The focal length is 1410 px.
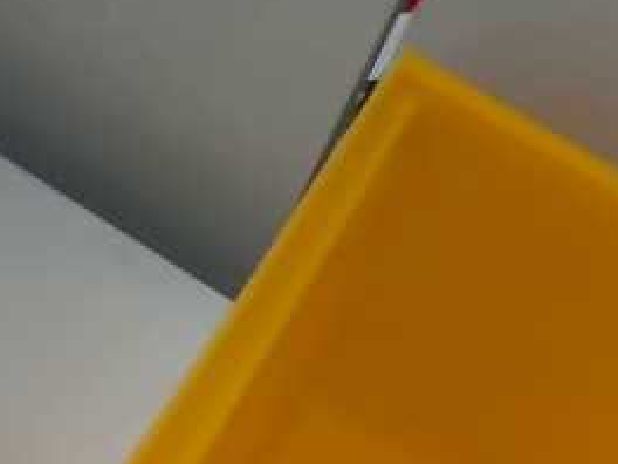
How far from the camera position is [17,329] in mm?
397

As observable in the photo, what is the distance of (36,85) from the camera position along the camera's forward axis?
0.45 metres

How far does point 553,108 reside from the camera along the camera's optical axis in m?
0.38

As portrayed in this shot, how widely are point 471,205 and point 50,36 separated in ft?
0.51

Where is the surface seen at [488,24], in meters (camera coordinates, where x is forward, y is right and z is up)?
(0.376, 0.048, 0.056)

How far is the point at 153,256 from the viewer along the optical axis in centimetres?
43.3

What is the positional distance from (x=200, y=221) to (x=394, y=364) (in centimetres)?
9.2

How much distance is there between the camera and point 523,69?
1.245ft

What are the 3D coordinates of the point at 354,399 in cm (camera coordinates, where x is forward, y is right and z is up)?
(40.7, 1.3, -4.7)

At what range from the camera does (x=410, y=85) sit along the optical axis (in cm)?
34.2

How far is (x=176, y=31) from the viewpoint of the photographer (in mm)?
418

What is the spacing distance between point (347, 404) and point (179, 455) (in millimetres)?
135

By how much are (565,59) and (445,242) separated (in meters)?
0.06

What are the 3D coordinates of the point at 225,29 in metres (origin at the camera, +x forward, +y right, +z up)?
(0.411, -0.024, 0.059)

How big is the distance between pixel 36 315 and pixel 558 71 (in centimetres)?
15.9

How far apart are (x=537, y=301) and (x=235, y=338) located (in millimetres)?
103

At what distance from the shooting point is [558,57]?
373 millimetres

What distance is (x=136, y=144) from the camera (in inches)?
17.66
